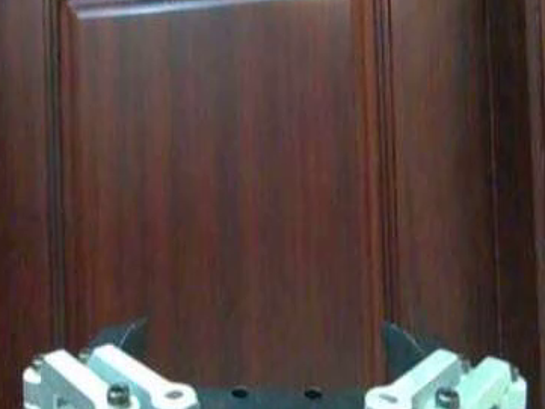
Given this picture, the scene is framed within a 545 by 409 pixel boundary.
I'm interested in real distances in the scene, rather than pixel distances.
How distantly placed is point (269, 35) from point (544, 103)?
312 mm

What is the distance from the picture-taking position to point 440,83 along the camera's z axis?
24.18 inches

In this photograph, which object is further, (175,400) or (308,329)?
(308,329)

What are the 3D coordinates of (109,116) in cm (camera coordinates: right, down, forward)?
(-21.4, -8.7, 62.9)

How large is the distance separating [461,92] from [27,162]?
55.9 cm

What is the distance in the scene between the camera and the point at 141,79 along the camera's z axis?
24.70 inches

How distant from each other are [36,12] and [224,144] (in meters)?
0.286

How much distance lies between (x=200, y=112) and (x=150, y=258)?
0.156 metres

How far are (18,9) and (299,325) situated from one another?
1.589 feet

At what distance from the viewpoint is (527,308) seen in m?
0.543

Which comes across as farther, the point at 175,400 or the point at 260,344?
the point at 260,344

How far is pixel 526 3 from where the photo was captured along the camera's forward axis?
52.0cm

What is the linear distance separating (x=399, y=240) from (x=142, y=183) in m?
0.329

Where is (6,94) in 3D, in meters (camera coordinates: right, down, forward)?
(-0.355, -0.111, 0.629)

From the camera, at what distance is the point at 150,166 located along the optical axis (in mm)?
629

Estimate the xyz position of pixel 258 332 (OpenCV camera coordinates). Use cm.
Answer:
(-1.8, 12.1, 62.9)

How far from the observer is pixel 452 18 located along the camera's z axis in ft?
2.009

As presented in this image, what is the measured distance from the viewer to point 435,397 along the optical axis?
0.464ft

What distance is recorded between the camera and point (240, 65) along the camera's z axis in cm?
62.4

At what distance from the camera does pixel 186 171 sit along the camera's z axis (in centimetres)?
62.8
